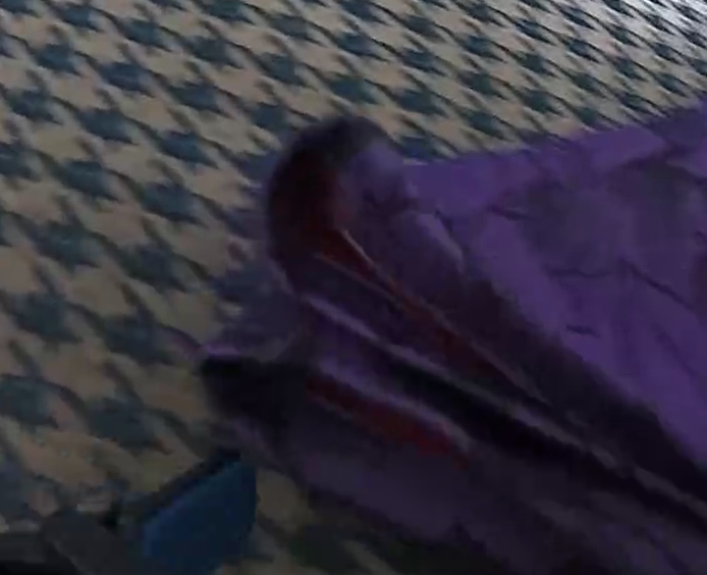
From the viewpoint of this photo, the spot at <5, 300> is 0.19 meters away.
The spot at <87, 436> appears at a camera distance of 0.18 meters.
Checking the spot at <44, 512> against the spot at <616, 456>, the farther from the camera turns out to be the spot at <616, 456>.
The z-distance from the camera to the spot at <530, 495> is 0.19 meters.
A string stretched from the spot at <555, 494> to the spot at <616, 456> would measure 0.02 meters.
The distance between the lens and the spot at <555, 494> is 0.19 meters.
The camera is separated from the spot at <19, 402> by 0.18 meters.
